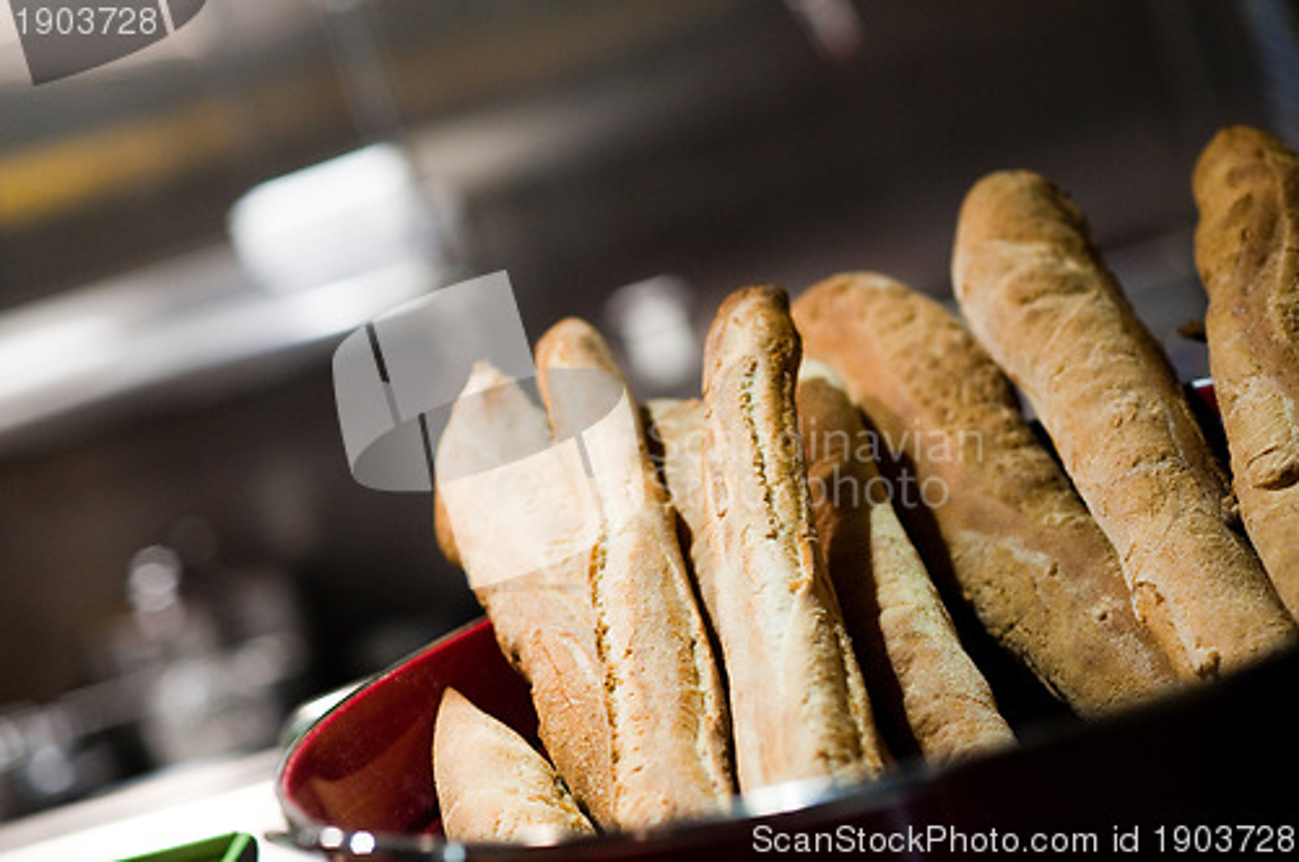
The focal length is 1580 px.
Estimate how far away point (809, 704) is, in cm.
65.8
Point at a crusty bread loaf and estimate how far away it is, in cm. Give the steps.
Location: (637, 601)
Endpoints: (580, 320), (689, 813)
Apparent span = √((689 - 580)² + (813 - 320)²) = 505 px
True span ≈ 24.0 cm
Depth = focal length · true span / apparent span = 1580 · 24.0 / 505 = 75.1 cm
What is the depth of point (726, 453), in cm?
77.0
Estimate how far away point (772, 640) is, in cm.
69.3
